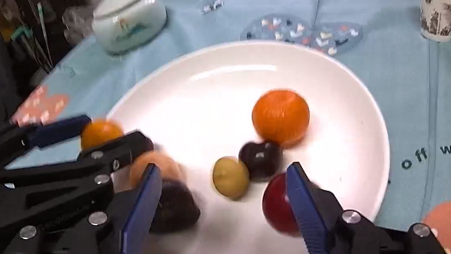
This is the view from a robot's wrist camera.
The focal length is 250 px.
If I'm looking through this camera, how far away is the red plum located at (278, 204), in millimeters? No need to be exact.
139
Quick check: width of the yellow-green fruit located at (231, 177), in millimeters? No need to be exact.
29
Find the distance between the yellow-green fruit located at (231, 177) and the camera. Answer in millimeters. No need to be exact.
168
